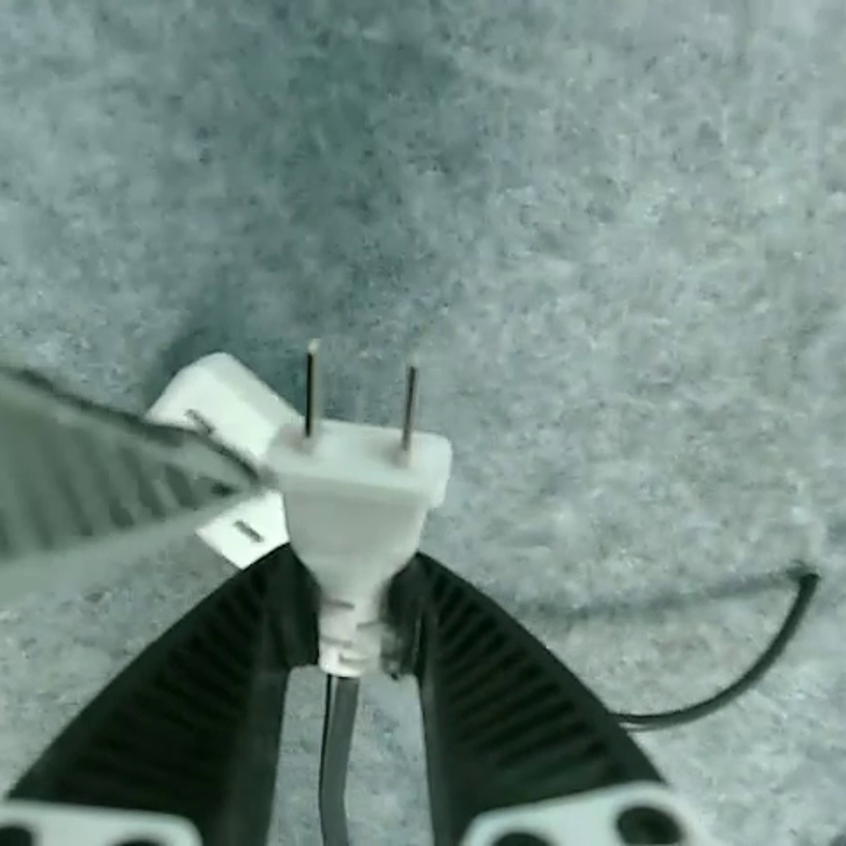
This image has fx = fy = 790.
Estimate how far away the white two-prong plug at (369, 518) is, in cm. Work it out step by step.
Real size ≈ 2.0 cm
Edge pixels: (278, 484), (420, 537)
Apparent size = sqrt((420 - 278)^2 + (537 - 484)^2) = 152 px
Depth = focal length * real size / apparent size = 790 * 2.0 / 152 = 10.4 cm
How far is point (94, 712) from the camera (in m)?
0.088
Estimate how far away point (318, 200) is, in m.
0.175
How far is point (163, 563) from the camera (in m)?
0.183
